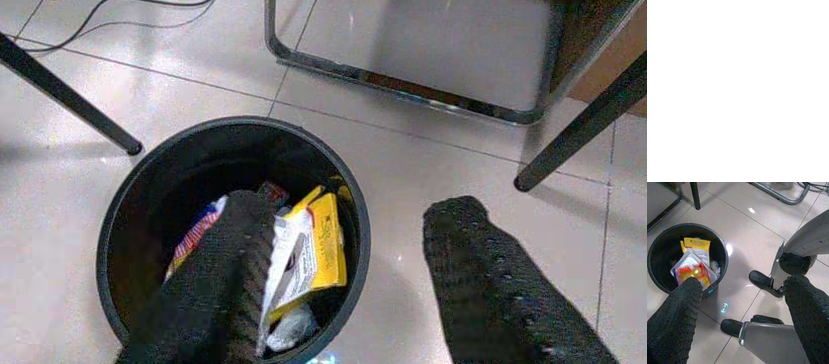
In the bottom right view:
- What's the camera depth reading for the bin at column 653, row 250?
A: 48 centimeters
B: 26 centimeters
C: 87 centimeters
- A
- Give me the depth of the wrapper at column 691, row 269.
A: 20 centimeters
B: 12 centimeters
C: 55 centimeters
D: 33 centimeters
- C
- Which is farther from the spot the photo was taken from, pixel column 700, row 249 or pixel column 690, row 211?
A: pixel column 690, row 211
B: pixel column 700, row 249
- A
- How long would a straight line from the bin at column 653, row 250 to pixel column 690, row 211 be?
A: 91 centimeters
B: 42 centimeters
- B
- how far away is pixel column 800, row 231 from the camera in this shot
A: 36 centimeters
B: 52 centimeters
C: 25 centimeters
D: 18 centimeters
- A
